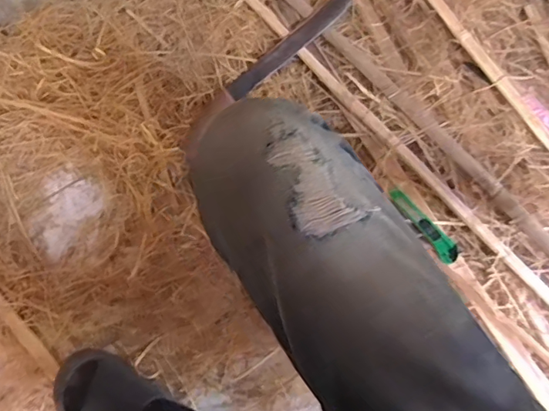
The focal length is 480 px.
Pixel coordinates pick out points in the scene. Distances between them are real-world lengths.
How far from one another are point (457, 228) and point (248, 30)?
18.52 inches

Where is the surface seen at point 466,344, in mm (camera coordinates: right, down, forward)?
(140, 102, 419)

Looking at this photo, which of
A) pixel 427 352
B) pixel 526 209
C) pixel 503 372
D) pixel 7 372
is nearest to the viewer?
pixel 427 352

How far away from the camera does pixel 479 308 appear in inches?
33.20

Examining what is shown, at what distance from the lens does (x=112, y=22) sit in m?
0.772

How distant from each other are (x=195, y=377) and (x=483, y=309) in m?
0.457

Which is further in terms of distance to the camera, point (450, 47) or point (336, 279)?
point (450, 47)

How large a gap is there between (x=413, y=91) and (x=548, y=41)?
0.911ft

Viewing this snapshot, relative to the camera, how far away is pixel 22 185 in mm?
773

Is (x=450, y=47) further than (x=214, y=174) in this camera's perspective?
Yes

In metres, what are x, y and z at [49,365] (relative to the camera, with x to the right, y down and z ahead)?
(-0.362, 0.255, 0.764)

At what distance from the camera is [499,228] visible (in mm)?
854

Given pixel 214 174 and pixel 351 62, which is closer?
pixel 214 174

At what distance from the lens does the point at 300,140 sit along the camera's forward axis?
350mm

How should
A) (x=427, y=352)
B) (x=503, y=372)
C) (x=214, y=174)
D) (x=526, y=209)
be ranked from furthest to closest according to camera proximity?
(x=526, y=209) > (x=503, y=372) > (x=427, y=352) > (x=214, y=174)

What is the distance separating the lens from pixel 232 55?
31.53 inches

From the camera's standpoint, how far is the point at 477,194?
33.48 inches

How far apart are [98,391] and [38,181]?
1.156ft

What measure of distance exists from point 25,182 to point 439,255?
27.22 inches

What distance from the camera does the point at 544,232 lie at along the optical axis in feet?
2.814

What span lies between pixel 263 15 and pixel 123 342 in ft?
1.989

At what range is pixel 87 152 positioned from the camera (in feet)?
2.537

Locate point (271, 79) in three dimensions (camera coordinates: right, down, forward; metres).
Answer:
(-0.007, -0.216, 0.815)
